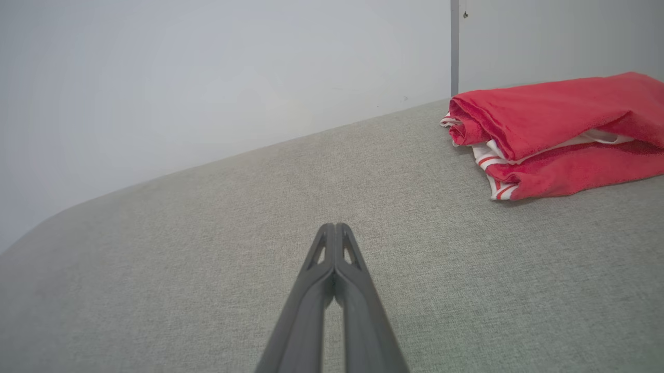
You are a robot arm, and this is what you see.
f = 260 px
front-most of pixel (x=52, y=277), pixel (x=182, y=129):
pixel (x=52, y=277)
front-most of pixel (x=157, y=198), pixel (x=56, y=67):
pixel (x=157, y=198)
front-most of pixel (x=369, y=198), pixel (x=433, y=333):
pixel (x=433, y=333)
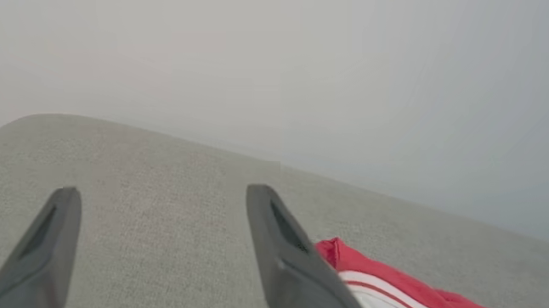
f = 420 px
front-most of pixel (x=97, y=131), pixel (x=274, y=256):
pixel (x=274, y=256)
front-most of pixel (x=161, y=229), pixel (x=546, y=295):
pixel (x=161, y=229)
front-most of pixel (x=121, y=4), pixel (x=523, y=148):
pixel (x=121, y=4)
